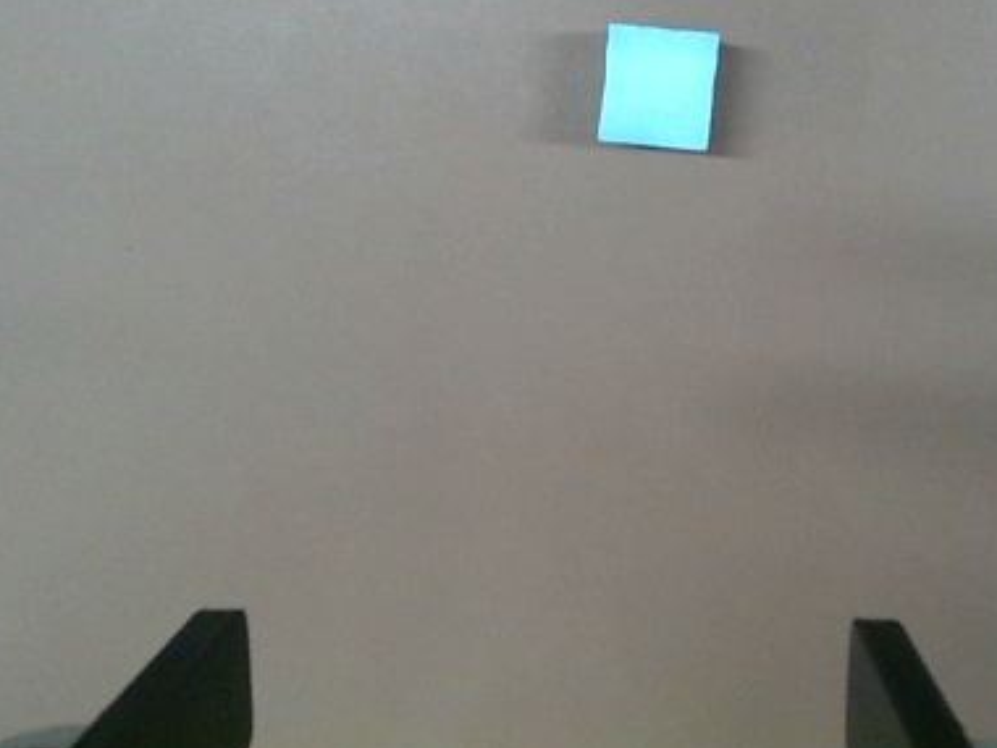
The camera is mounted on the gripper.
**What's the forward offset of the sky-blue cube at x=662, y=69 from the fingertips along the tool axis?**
The sky-blue cube at x=662, y=69 is 15.2 in ahead.

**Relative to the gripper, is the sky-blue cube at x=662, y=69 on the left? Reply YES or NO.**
NO.

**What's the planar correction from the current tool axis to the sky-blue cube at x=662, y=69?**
Shift 1.4 in to the right and 5.8 in up.

